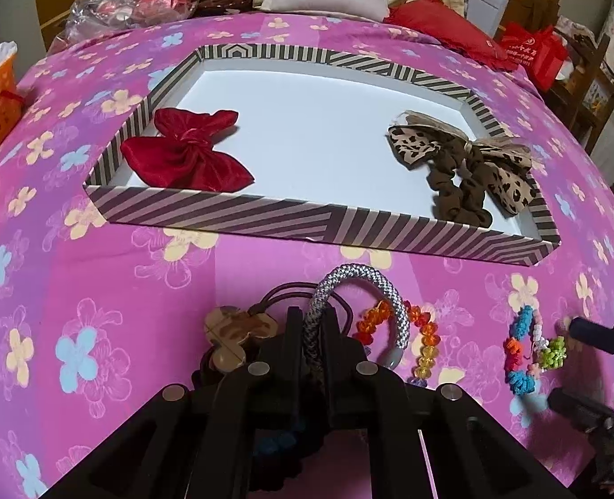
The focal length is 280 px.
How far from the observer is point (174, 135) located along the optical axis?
0.17 metres

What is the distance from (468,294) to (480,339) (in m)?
0.03

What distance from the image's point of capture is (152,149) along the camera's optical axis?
0.13m

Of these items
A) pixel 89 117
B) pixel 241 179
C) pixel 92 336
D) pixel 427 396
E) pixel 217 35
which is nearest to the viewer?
pixel 427 396

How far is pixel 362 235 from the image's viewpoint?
0.487 ft

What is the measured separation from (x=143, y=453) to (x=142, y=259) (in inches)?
4.77

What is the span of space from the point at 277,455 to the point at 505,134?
319 millimetres

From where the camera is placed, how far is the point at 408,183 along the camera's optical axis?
19.6cm

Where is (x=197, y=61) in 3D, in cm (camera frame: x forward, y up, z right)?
(23.3, 20.7, -12.1)

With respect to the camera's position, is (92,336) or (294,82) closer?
(92,336)

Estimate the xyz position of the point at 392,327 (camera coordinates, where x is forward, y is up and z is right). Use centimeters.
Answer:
(14.0, -4.2, 4.6)

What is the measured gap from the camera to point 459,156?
0.19 m

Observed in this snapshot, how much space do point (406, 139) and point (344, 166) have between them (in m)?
0.07

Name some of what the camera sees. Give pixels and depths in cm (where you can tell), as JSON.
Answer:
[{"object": "dark elastic", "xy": [241, 329], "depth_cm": 12.1}, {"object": "silver-grey braided cord bracelet", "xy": [359, 292]}, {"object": "pink flower-printed bedspread", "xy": [103, 271], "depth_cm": 13.5}, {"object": "brown scrunchie", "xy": [468, 173], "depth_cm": 19.5}, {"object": "shallow brown-and-cream striped box", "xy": [294, 220], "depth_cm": 13.9}, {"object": "red satin bow", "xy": [188, 153], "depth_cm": 15.4}]

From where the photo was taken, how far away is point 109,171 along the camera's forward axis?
141 millimetres

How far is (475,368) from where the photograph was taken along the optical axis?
0.13 metres

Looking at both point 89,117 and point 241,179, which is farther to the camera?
point 89,117

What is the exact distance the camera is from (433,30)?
0.52 metres
